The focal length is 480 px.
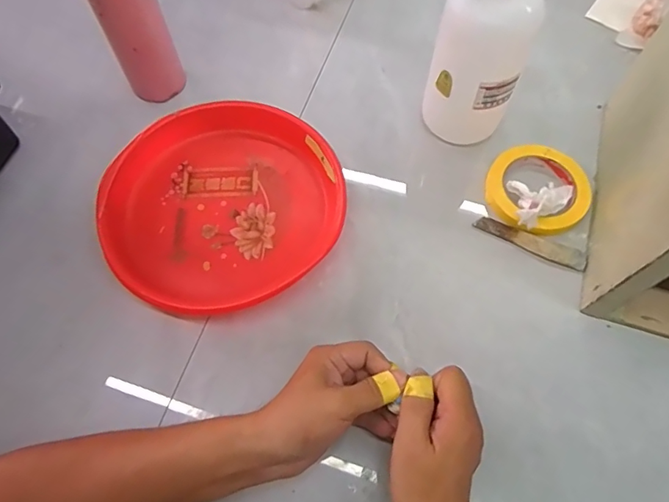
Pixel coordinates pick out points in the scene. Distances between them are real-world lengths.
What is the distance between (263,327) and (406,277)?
0.16 m

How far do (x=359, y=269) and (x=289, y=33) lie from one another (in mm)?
370

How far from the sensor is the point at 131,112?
582 mm

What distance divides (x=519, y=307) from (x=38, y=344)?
0.48m

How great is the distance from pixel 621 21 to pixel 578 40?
71 millimetres

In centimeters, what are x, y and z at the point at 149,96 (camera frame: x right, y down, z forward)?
(-22.4, -18.8, 58.3)

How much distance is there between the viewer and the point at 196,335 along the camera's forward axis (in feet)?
1.55

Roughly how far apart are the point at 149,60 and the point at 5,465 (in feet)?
1.40

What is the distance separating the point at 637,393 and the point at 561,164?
0.25 meters

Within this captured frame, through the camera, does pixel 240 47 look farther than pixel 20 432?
Yes

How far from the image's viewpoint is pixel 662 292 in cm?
47.8

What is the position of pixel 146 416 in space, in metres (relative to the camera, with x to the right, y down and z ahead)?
(-0.172, 0.151, 0.440)

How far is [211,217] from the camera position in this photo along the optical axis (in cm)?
52.7

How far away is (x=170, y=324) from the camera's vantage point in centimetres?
47.6

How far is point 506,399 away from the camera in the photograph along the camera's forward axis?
446mm

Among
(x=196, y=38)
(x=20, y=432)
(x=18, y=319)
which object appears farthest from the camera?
(x=196, y=38)

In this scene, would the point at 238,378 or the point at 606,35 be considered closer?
the point at 238,378

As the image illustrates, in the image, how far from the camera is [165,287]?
0.47 m

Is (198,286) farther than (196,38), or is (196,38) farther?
(196,38)

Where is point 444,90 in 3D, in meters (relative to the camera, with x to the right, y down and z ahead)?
(0.116, -0.169, 0.507)

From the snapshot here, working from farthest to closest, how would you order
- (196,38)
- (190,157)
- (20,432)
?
(196,38)
(190,157)
(20,432)

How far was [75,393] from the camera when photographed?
0.45m

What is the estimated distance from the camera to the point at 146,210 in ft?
1.73
